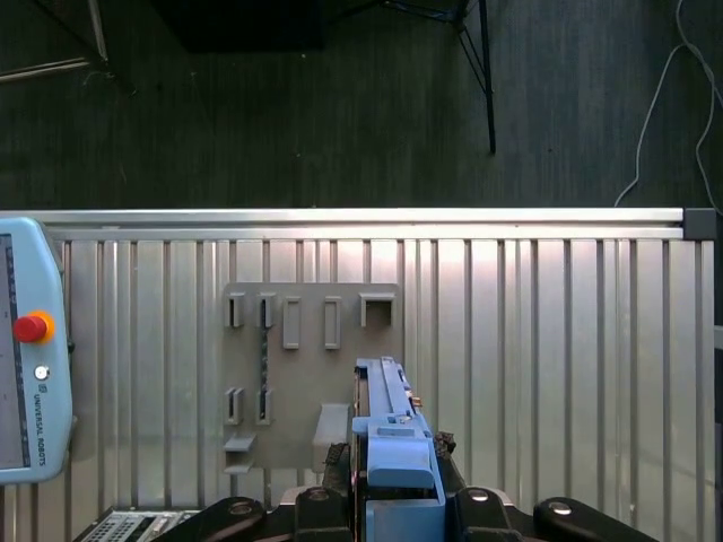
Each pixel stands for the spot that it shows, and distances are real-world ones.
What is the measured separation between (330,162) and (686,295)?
102.1 cm

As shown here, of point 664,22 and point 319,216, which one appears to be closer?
point 319,216

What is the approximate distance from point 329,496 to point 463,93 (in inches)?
56.34

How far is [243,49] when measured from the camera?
4.401 ft

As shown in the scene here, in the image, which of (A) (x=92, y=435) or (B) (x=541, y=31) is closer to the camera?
(A) (x=92, y=435)

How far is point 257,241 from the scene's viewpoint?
52.8cm

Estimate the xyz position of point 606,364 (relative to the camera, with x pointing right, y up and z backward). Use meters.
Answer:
(0.292, -0.105, -0.529)

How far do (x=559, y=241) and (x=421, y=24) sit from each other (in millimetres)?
1106

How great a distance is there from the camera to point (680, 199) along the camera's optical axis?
1.370 m

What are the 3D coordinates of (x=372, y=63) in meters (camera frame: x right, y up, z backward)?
(0.032, 0.648, -1.356)

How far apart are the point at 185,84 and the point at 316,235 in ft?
3.600

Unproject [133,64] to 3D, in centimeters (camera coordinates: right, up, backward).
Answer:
(-69.8, 64.8, -135.4)

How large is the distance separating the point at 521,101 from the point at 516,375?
1.108 m

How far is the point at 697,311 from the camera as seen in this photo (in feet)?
1.740

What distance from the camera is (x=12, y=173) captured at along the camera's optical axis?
4.426 ft

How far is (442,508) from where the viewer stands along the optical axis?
0.113 meters

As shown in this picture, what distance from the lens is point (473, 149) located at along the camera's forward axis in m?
1.357

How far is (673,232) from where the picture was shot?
1.740 ft

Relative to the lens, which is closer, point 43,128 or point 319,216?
point 319,216

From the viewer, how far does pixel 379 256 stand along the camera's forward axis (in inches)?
20.84

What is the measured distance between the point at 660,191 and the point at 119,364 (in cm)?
152.2
